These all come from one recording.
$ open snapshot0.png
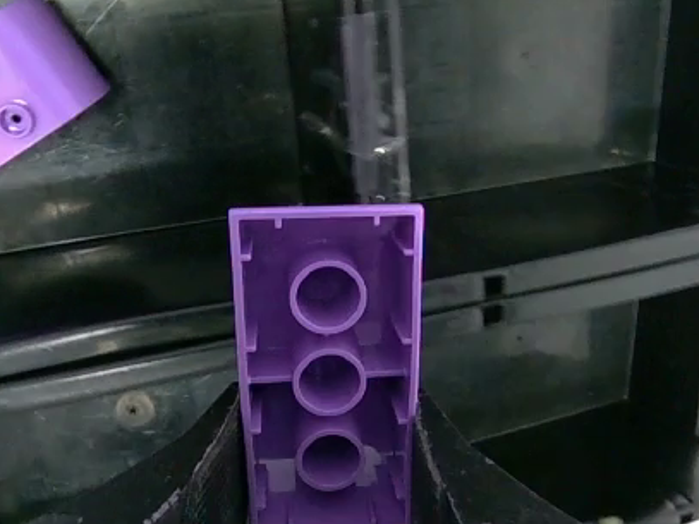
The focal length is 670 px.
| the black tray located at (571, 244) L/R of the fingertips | Right |
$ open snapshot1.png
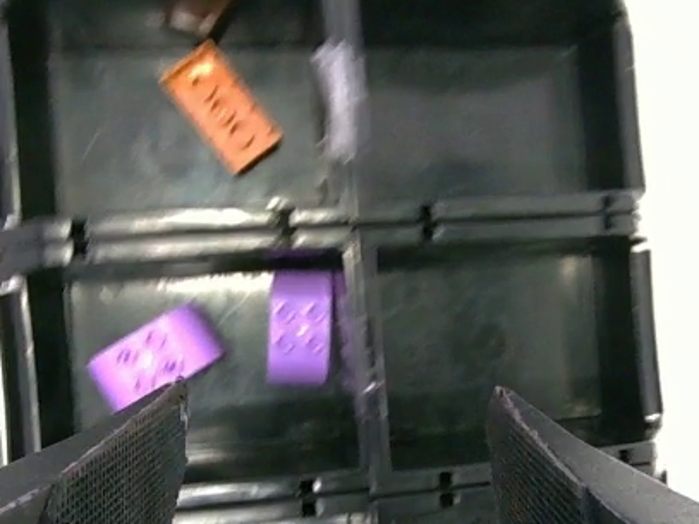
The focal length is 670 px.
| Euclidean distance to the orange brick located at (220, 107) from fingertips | 26.0 cm |
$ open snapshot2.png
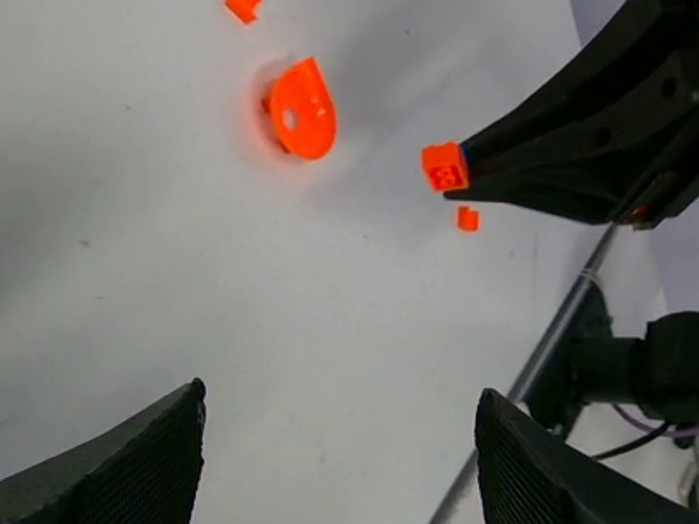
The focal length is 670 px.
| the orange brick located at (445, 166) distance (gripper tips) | 17.5 cm |
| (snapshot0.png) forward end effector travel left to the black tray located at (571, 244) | 7.0 cm |
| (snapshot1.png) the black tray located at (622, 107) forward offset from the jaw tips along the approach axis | 23.6 cm |
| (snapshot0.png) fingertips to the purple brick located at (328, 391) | 1.2 cm |
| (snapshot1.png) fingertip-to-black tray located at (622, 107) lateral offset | 14.3 cm right |
